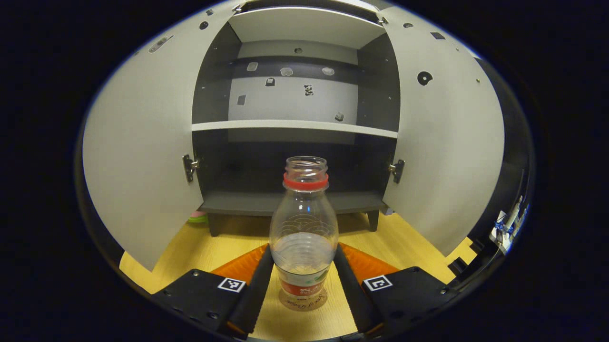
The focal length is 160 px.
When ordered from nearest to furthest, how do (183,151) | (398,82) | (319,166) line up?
1. (319,166)
2. (183,151)
3. (398,82)

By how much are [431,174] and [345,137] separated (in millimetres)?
376

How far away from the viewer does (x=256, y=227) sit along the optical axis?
1.282 ft

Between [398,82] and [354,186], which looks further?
[354,186]

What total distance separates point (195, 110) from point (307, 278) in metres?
0.373

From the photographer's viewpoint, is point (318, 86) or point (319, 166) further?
point (318, 86)

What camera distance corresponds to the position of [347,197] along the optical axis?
377mm

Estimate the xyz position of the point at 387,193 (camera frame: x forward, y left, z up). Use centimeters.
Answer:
(33.9, -21.1, -5.5)

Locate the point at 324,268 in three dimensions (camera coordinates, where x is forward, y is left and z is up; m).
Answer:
(0.108, -0.018, -0.093)

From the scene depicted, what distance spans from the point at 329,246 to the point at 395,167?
0.288 metres

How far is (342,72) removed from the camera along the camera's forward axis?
1.486ft

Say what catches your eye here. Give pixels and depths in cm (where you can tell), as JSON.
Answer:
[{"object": "clear bottle", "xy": [303, 228]}, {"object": "pale wooden worktop", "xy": [199, 246], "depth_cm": 27.9}, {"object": "open cabinet", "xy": [254, 166], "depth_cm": 52.9}, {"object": "round coaster", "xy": [302, 302]}]

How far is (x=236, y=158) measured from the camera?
508 mm

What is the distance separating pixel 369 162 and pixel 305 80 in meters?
0.403

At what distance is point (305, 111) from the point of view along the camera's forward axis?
510 millimetres

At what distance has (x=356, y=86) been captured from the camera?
48.2 centimetres

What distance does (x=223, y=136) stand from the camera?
1.406 ft

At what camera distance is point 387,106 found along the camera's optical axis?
1.111 ft
